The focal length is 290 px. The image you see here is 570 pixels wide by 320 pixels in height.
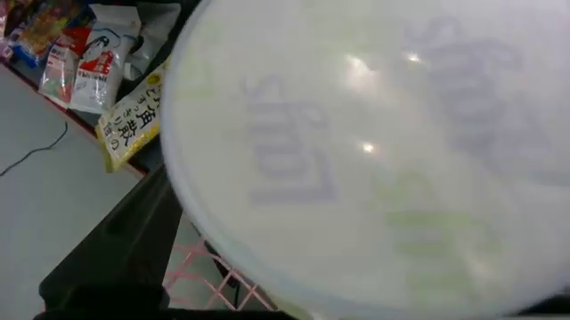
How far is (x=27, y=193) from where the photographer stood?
136.2 cm

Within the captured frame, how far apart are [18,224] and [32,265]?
241mm

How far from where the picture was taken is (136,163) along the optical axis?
1.547 feet

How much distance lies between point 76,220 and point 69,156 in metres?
0.336

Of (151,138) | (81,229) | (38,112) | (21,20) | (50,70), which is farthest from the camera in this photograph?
(38,112)

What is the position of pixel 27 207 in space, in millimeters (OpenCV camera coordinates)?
(-1147, 202, 1327)

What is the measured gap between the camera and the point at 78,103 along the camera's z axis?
57.1cm

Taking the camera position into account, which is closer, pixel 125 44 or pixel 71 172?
pixel 125 44

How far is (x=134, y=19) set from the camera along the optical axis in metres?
0.546

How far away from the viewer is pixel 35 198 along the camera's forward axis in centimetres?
133.0

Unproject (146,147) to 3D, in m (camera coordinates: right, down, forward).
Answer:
(-0.219, -0.024, 0.475)

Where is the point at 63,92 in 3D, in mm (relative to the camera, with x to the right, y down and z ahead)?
(-450, -146, 605)

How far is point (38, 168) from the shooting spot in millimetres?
1394

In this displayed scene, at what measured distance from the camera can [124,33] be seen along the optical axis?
54.8 centimetres

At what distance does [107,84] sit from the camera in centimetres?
53.5

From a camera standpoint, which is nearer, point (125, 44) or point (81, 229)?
point (125, 44)

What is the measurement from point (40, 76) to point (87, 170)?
0.692 meters

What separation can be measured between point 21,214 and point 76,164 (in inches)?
13.20

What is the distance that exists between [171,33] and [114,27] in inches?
4.14

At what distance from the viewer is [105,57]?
1.781ft

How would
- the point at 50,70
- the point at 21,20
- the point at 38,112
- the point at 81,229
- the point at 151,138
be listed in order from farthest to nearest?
the point at 38,112 → the point at 81,229 → the point at 21,20 → the point at 50,70 → the point at 151,138

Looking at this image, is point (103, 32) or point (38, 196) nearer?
point (103, 32)

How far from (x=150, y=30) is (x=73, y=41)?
18.2 cm
